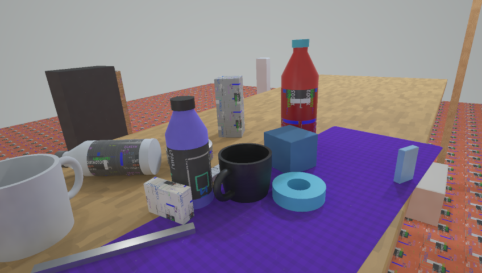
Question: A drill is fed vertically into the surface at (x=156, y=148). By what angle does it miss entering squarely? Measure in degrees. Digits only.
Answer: 90

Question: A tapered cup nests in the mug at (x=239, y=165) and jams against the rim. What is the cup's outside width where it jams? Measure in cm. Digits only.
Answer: 7

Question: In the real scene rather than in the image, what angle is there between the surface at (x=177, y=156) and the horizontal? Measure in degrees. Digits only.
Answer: 90

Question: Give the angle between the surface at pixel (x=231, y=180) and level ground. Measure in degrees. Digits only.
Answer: 86

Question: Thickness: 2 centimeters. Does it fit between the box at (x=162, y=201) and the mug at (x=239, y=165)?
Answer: yes

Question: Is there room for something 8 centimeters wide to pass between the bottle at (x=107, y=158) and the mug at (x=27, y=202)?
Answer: no

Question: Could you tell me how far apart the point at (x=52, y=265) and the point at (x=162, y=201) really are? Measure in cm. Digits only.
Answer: 12

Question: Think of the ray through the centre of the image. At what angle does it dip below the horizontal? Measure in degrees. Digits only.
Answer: 20

